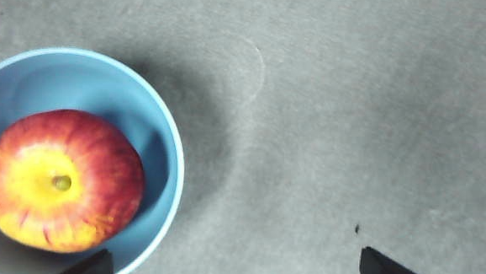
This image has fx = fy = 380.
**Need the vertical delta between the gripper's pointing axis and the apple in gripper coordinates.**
The apple is 4 millimetres up.

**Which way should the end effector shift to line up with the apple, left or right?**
Left for the apple.

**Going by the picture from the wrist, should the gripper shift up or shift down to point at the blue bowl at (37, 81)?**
Direction: up.

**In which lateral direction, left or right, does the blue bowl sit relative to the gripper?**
left

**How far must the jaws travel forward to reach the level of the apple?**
Roughly 59 millimetres ahead of the tips.

